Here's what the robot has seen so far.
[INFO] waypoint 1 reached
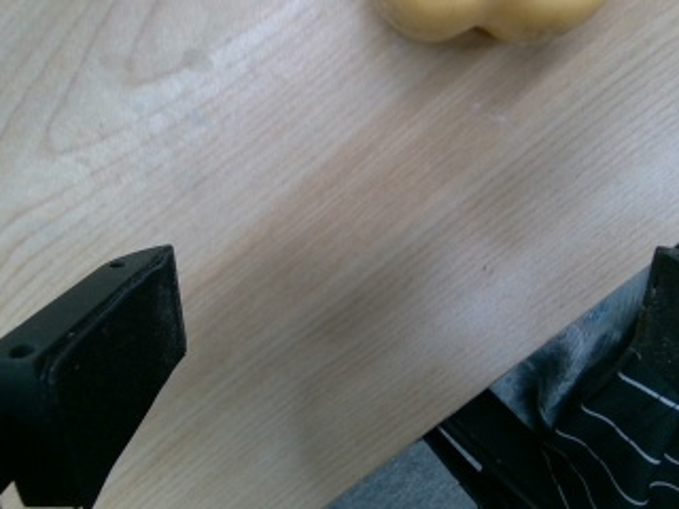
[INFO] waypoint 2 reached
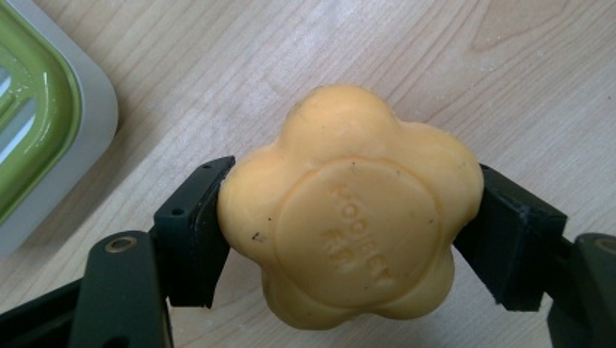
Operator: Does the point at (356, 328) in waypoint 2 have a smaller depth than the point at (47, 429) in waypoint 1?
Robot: no
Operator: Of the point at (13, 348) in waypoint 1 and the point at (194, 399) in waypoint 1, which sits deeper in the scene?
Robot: the point at (194, 399) in waypoint 1
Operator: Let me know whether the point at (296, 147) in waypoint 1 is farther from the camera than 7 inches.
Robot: no
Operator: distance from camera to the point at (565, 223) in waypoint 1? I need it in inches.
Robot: approx. 4.9 inches
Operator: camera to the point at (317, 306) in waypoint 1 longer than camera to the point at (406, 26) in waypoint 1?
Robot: yes
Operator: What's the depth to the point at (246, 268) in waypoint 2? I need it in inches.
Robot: approx. 5.1 inches
